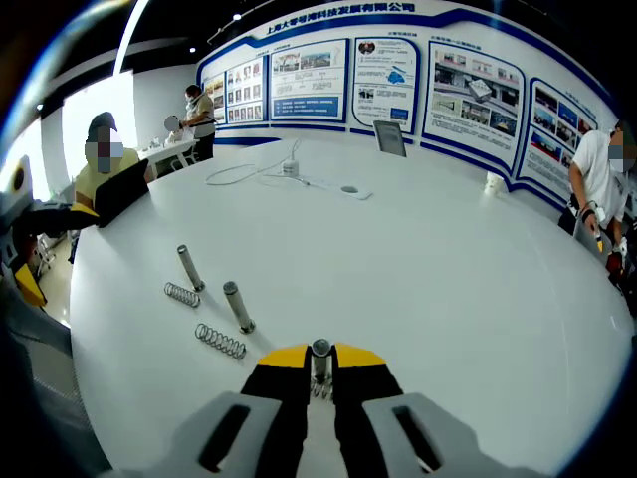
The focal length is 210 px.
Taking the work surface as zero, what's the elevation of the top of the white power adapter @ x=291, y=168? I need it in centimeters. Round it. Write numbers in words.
Four centimetres.

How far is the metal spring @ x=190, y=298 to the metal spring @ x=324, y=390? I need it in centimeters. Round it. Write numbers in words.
Seventeen centimetres.

